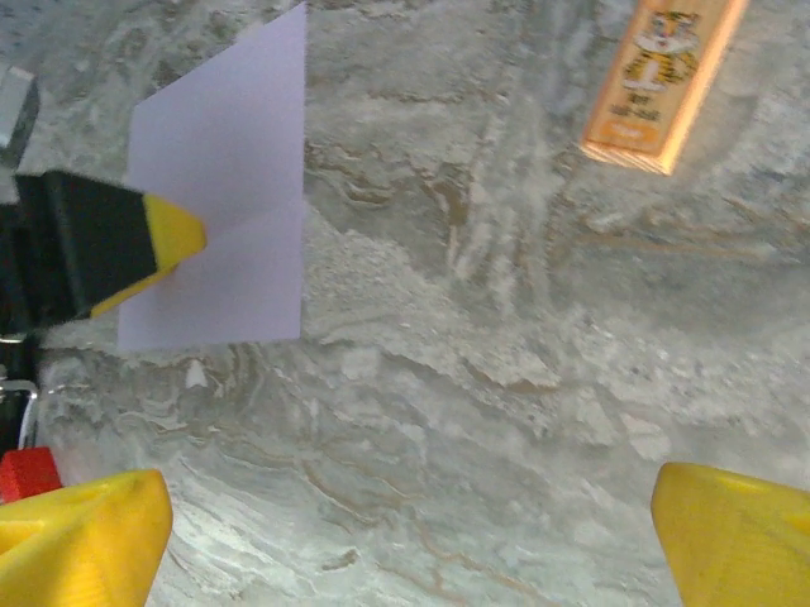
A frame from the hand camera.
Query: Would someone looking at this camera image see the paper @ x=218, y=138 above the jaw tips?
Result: yes
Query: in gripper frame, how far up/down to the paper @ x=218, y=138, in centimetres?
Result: 3.3 cm up
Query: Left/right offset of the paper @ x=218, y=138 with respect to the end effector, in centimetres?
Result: 12.2 cm left
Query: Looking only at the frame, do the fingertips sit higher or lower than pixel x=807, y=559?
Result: higher
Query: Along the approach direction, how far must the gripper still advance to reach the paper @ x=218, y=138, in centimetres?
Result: 26.6 cm
